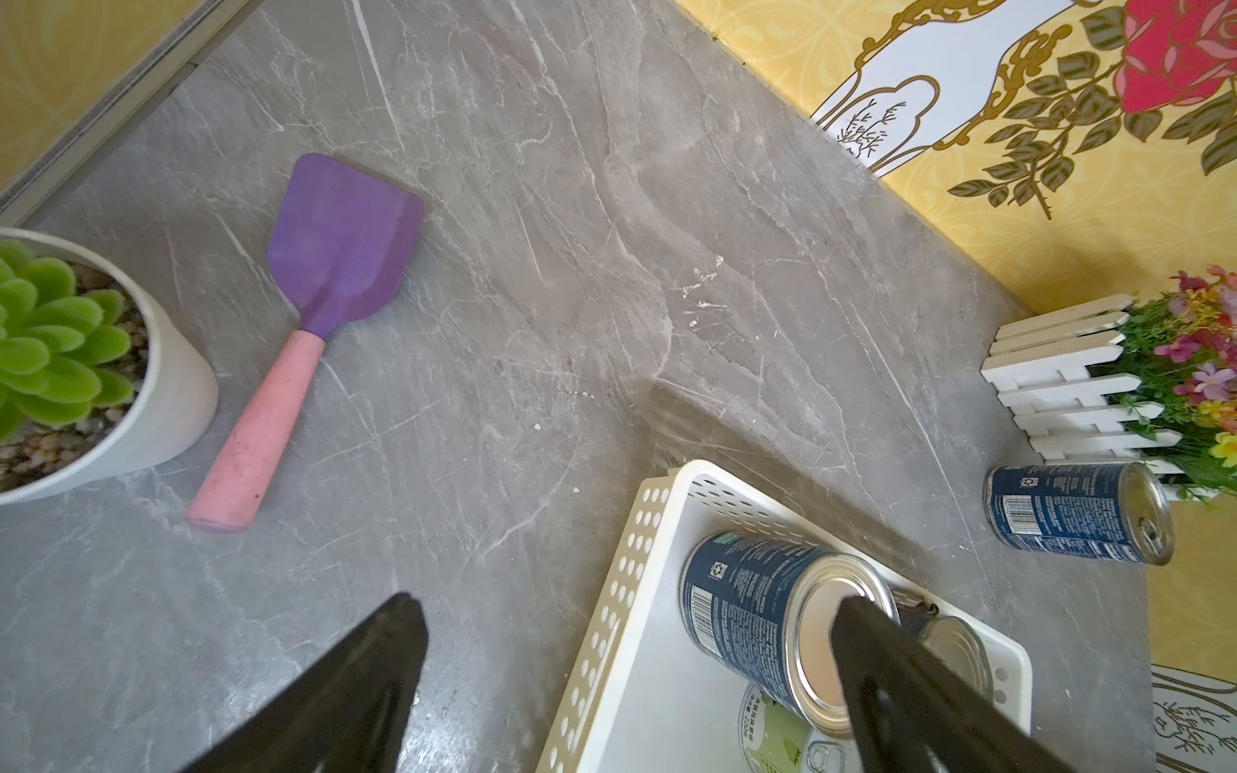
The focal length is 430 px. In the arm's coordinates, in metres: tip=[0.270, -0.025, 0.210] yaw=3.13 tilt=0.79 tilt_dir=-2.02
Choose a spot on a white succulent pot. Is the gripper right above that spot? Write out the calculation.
White succulent pot: at (169, 414)
Going straight down, the gripper lands at: (497, 529)
Offset right in the image: about -0.147 m
Offset up in the image: about 0.054 m
Image right, in the arm's axes = (cos(yaw), sin(yaw)) = (cos(3.13), sin(3.13)) = (-1.000, 0.012)
Image up, in the arm's axes = (-sin(yaw), cos(yaw)) = (-0.012, -1.000)
Move = offset right * image right + offset up * image up = -0.147 * (-1.000, 0.012) + 0.054 * (-0.012, -1.000) = (0.146, -0.056) m
Goal = tip + move = (0.270, -0.025) + (0.146, -0.056) = (0.416, -0.081) m
Distance to move = sqrt(0.146^2 + (-0.056)^2) = 0.156 m
Lined up (within 0.02 m)? 0.156 >= 0.02, so no
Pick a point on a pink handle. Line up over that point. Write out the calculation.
Pink handle: at (229, 495)
Going straight down, the gripper lands at: (497, 529)
Offset right in the image: about -0.131 m
Offset up in the image: about 0.022 m
Image right, in the arm's axes = (cos(yaw), sin(yaw)) = (cos(3.13), sin(3.13)) = (-1.000, 0.012)
Image up, in the arm's axes = (-sin(yaw), cos(yaw)) = (-0.012, -1.000)
Move = offset right * image right + offset up * image up = -0.131 * (-1.000, 0.012) + 0.022 * (-0.012, -1.000) = (0.131, -0.024) m
Goal = tip + move = (0.270, -0.025) + (0.131, -0.024) = (0.401, -0.049) m
Distance to move = sqrt(0.131^2 + (-0.024)^2) = 0.133 m
Lined up already (within 0.02 m)? 0.133 >= 0.02, so no
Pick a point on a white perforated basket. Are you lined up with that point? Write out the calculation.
White perforated basket: at (646, 715)
Going straight down, the gripper lands at: (497, 529)
Offset right in the image: about 0.105 m
Offset up in the image: about -0.118 m
Image right, in the arm's axes = (cos(yaw), sin(yaw)) = (cos(3.13), sin(3.13)) = (-1.000, 0.012)
Image up, in the arm's axes = (-sin(yaw), cos(yaw)) = (-0.012, -1.000)
Move = offset right * image right + offset up * image up = 0.105 * (-1.000, 0.012) + (-0.118) * (-0.012, -1.000) = (-0.104, 0.119) m
Goal = tip + move = (0.270, -0.025) + (-0.104, 0.119) = (0.166, 0.094) m
Distance to move = sqrt((-0.104)^2 + 0.119^2) = 0.158 m
Lined up (within 0.02 m)? 0.158 >= 0.02, so no
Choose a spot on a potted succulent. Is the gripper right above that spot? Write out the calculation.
Potted succulent: at (109, 393)
Going straight down, the gripper lands at: (497, 529)
Offset right in the image: about -0.150 m
Offset up in the image: about 0.057 m
Image right, in the arm's axes = (cos(yaw), sin(yaw)) = (cos(3.13), sin(3.13)) = (-1.000, 0.012)
Image up, in the arm's axes = (-sin(yaw), cos(yaw)) = (-0.012, -1.000)
Move = offset right * image right + offset up * image up = -0.150 * (-1.000, 0.012) + 0.057 * (-0.012, -1.000) = (0.149, -0.059) m
Goal = tip + move = (0.270, -0.025) + (0.149, -0.059) = (0.419, -0.084) m
Distance to move = sqrt(0.149^2 + (-0.059)^2) = 0.160 m
Lined up (within 0.02 m)? 0.160 >= 0.02, so no
